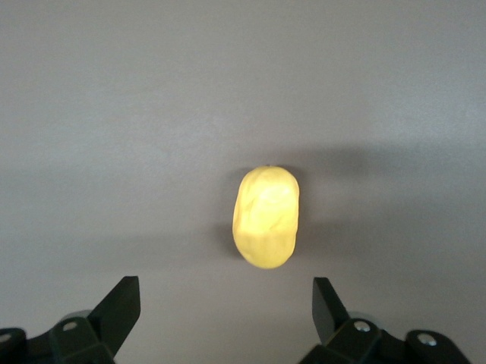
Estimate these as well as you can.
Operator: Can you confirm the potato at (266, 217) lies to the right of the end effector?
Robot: yep
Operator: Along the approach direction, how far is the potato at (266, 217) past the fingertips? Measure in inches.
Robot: Approx. 2.5 inches.
